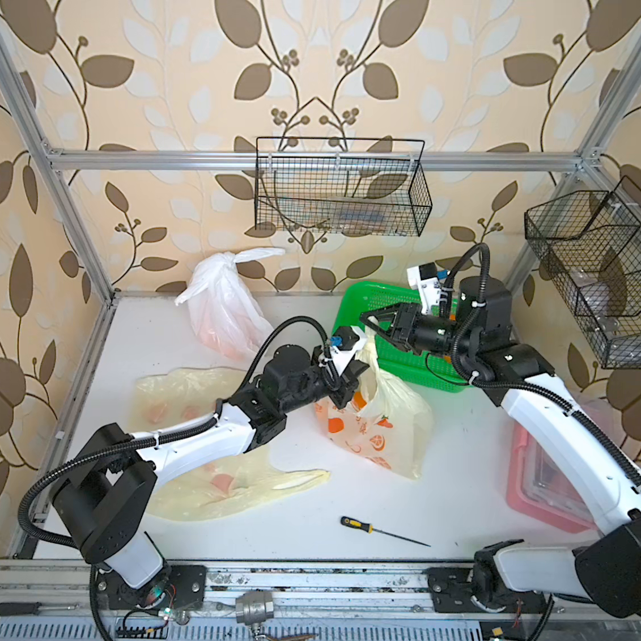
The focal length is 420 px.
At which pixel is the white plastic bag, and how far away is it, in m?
(229, 320), 1.002 m
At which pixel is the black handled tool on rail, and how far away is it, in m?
(22, 608), 0.718 m
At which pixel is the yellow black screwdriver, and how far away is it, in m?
(354, 523), 0.821 m
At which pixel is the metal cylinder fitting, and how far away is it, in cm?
(254, 607), 70.0 cm
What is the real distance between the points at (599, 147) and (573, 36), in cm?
24.0
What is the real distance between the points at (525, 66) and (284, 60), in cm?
46.4
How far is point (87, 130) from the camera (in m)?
0.904
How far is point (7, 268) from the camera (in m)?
0.837
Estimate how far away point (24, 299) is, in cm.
89.3
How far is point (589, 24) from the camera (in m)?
0.752
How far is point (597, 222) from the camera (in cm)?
86.1
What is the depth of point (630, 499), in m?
0.417
